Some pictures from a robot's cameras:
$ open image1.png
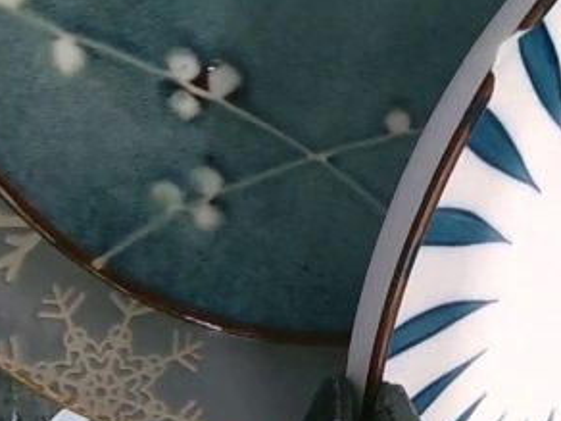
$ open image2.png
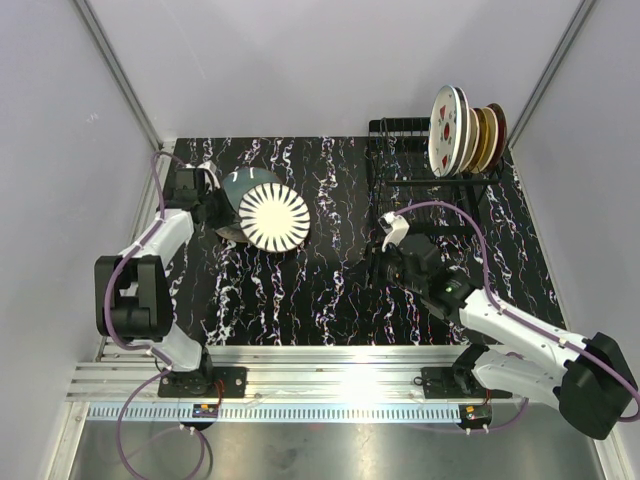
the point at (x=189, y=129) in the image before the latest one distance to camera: 18.8 centimetres
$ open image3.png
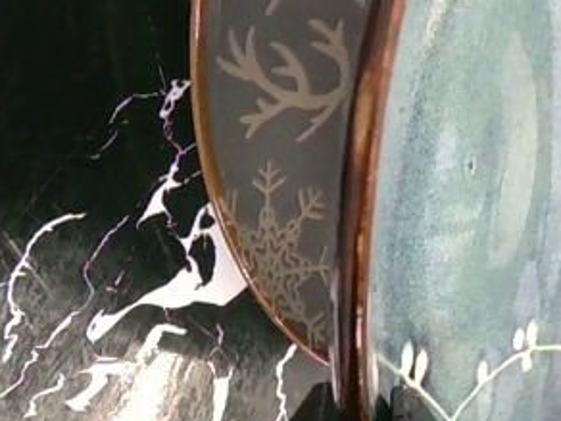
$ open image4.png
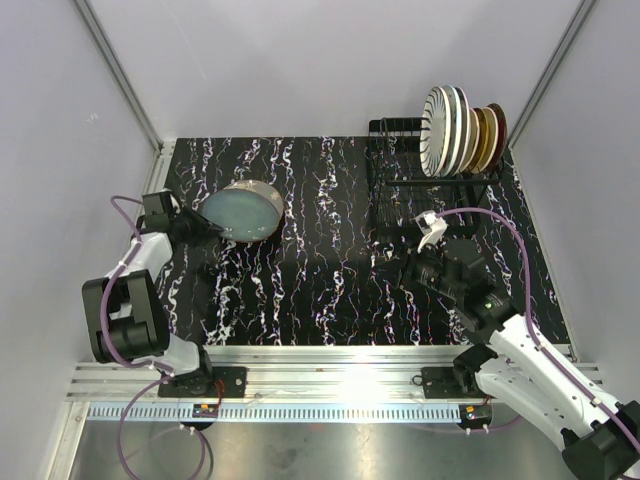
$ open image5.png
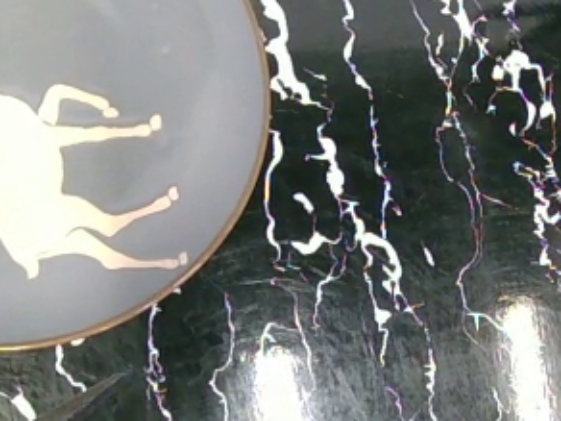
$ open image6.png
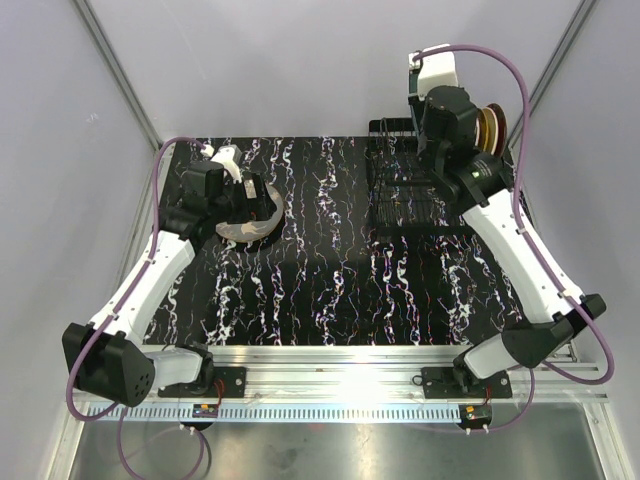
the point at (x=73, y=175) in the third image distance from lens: 18.6 centimetres
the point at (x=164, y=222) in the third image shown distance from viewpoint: 20.2 centimetres
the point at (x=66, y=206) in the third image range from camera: 18.7 centimetres
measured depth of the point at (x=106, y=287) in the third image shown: 19.7 centimetres
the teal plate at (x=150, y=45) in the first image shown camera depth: 18.3 centimetres
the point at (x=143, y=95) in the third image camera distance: 19.1 centimetres
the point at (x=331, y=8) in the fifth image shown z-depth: 38.5 centimetres
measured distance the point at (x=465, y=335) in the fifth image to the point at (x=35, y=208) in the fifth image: 21.0 centimetres
